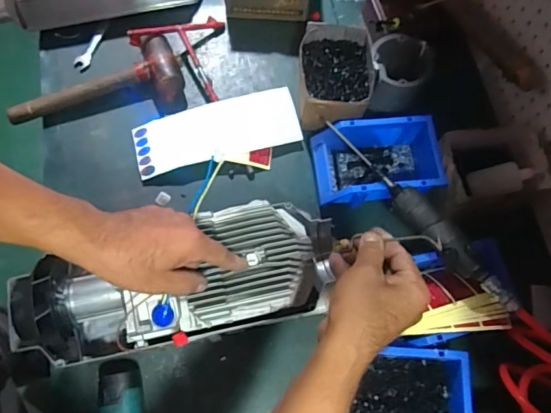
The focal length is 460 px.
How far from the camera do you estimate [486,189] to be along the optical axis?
69.8 cm

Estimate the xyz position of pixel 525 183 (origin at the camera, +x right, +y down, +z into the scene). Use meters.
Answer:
(0.365, -0.034, 0.674)

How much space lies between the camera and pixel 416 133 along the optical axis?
0.748m

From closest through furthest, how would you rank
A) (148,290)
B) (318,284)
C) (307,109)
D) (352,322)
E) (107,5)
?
(352,322)
(148,290)
(318,284)
(307,109)
(107,5)

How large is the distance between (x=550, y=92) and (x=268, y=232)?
0.466 metres

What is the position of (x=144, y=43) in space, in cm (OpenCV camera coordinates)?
(-21.2, -26.5, 75.0)

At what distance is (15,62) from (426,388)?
5.579ft

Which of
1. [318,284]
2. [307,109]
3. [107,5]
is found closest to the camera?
[318,284]

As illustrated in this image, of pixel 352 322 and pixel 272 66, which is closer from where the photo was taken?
pixel 352 322

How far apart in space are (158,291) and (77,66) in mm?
520

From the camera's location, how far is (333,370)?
0.360 meters

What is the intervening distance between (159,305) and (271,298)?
11.9 centimetres

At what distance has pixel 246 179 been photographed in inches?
28.83

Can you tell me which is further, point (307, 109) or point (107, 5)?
point (107, 5)

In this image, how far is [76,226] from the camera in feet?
1.243

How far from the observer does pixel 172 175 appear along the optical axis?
0.706 meters

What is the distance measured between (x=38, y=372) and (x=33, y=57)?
1218 millimetres

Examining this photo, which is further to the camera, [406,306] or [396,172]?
[396,172]

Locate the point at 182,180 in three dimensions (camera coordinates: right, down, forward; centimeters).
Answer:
(-14.2, -3.9, 70.9)

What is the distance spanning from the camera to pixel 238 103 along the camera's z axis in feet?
2.457

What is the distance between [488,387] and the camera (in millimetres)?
645

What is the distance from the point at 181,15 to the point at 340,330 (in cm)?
68.9

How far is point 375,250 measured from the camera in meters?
0.444
